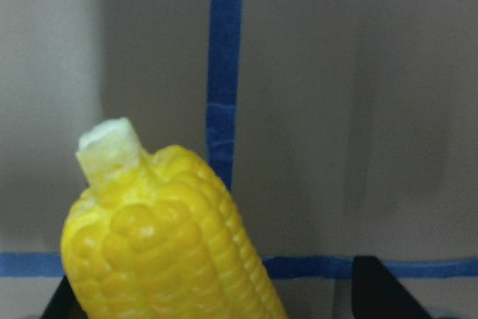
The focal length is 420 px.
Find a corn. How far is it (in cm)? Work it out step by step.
Location: (167, 261)
Edge pixels: (72, 288), (237, 210)
Apparent size = √((237 - 72)² + (288 - 210)²) = 183 px
True size ≈ 4.7 cm
Distance = focal length × true size / apparent size = 420 × 4.7 / 183 = 10.8 cm
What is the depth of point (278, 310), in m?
0.122
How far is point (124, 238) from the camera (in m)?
0.101
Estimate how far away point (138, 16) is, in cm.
13.6
